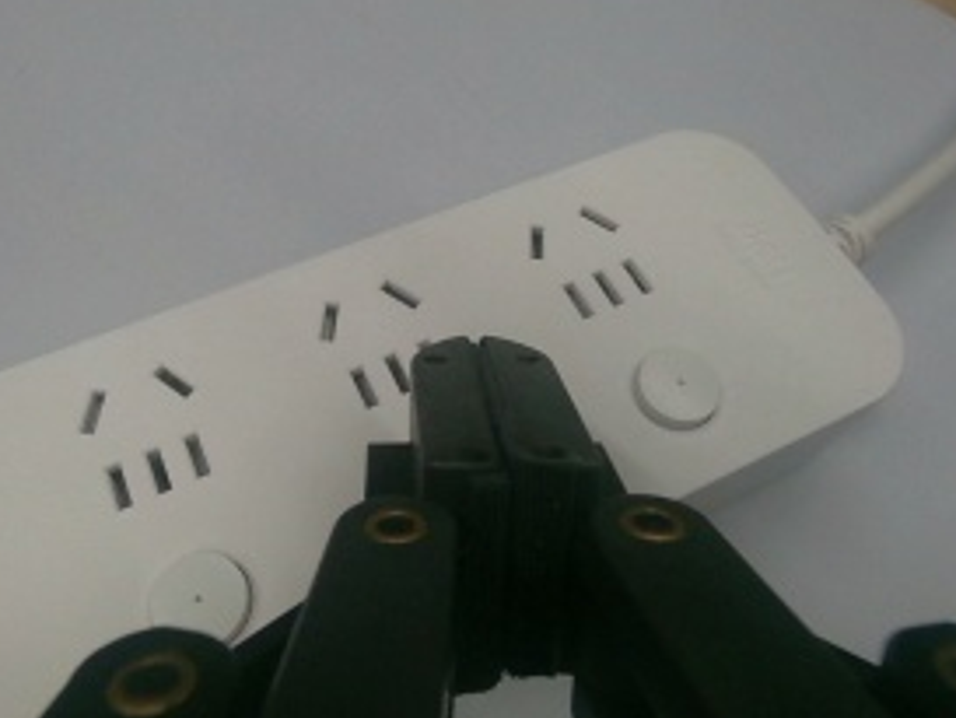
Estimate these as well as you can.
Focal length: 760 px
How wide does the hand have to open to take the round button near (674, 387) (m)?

0.015 m

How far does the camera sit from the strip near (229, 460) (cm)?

12.2 cm

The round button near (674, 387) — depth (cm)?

12.9 cm

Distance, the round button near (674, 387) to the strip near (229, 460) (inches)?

3.0 in

